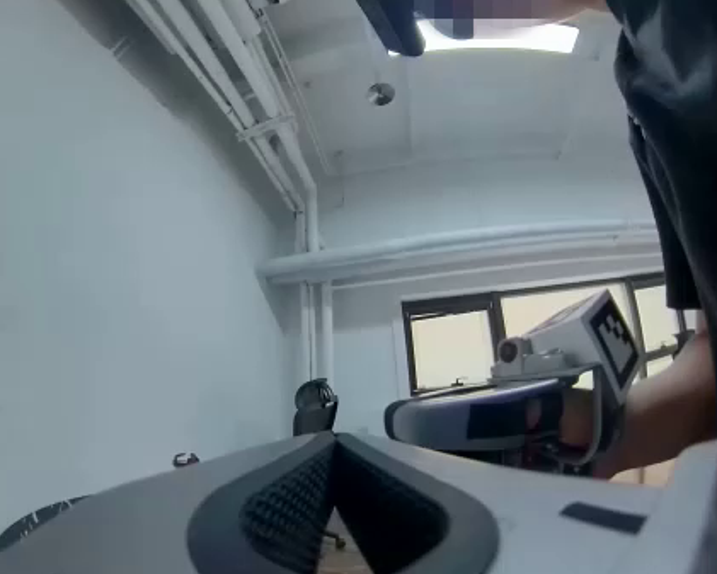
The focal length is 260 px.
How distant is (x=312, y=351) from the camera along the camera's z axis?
2.07 metres

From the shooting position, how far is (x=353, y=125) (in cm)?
223.0

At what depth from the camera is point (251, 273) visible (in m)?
1.93

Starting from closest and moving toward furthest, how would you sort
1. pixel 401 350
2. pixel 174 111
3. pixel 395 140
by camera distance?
pixel 174 111 → pixel 401 350 → pixel 395 140

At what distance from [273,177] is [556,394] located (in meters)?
2.18

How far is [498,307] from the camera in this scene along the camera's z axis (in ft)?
7.65

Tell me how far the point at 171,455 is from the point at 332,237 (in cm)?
200.6

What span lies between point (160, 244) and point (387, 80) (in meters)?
2.08

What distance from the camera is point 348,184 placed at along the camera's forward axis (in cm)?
247.1

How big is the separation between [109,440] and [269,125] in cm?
189.5

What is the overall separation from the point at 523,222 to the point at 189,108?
2802mm

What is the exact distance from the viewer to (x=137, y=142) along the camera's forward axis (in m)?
0.93

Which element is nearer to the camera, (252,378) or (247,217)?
(252,378)

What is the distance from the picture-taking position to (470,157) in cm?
246.3

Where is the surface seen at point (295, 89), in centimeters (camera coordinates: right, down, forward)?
(-42.4, -144.3, 159.8)

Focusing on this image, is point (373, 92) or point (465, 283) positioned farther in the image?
point (465, 283)

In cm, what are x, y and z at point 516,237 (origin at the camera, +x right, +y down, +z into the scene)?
(116.9, -37.5, 176.3)

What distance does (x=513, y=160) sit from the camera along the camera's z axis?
2.40 metres

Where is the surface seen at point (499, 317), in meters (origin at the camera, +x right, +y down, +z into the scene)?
(1.354, 0.276, 2.312)

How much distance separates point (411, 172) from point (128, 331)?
100.87 inches

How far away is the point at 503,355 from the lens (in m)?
0.19

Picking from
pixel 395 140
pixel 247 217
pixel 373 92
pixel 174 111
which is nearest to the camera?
pixel 174 111

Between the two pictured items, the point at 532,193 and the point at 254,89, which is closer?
the point at 254,89
